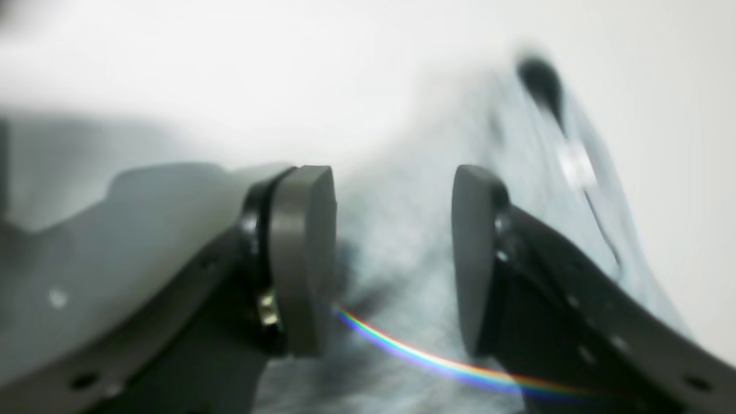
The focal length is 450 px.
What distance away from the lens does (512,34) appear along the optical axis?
171 millimetres

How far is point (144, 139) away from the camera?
138 millimetres

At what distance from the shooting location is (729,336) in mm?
218

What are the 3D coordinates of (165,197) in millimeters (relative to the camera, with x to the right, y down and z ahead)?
(-59, -3, 140)

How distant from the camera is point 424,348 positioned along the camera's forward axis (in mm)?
157

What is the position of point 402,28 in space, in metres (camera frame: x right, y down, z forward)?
(0.012, -0.062, 0.158)

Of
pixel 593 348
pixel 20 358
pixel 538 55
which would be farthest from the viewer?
pixel 538 55

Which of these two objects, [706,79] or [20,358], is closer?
[20,358]

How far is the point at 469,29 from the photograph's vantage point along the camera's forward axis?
166mm

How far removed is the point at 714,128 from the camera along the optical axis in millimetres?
211

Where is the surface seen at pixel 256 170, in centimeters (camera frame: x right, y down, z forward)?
(-3.4, -1.1, 14.6)

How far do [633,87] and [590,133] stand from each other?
0.03m

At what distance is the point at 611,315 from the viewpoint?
0.202ft

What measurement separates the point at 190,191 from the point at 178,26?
0.156 feet

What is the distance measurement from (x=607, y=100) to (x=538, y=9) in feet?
0.16

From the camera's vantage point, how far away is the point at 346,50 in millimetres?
153

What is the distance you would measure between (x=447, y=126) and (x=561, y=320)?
0.11m

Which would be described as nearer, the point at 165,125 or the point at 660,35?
the point at 165,125

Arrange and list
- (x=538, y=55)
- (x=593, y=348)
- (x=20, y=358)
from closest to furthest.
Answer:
(x=593, y=348)
(x=20, y=358)
(x=538, y=55)

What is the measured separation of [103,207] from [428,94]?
108 mm

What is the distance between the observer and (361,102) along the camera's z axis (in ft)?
0.51

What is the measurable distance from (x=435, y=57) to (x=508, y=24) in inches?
1.38
